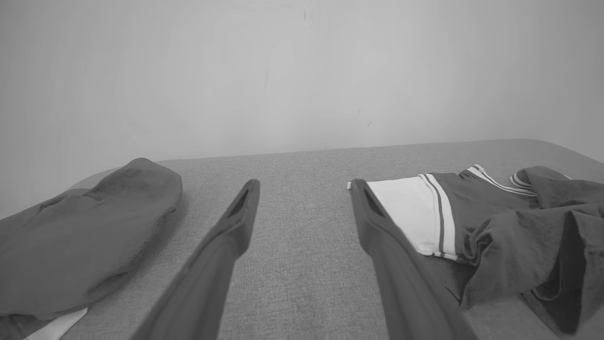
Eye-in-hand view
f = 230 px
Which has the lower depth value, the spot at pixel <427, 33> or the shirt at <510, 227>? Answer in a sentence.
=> Of the spot at pixel <427, 33> and the shirt at <510, 227>, the one in front from the camera's view is the shirt at <510, 227>.
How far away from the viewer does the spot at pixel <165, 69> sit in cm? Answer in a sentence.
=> The range from the camera to the spot at pixel <165, 69> is 48.3 cm.
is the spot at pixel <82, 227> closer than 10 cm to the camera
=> no
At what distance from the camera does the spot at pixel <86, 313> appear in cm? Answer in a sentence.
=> In camera coordinates, the spot at pixel <86, 313> has a depth of 17.5 cm.
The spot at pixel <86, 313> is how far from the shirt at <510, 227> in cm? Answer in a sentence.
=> The shirt at <510, 227> and the spot at pixel <86, 313> sit about 34.6 cm from each other.
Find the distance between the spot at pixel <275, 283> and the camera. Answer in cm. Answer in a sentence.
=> The depth at the spot at pixel <275, 283> is 19.7 cm.
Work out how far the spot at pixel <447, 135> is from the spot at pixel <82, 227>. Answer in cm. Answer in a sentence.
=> Measured point to point, the spot at pixel <447, 135> and the spot at pixel <82, 227> are 78.6 cm apart.
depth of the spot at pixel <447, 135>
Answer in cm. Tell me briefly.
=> The spot at pixel <447, 135> sits 66.1 cm from the camera.
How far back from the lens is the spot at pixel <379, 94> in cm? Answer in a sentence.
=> Seen from the camera, the spot at pixel <379, 94> lies at a depth of 58.1 cm.
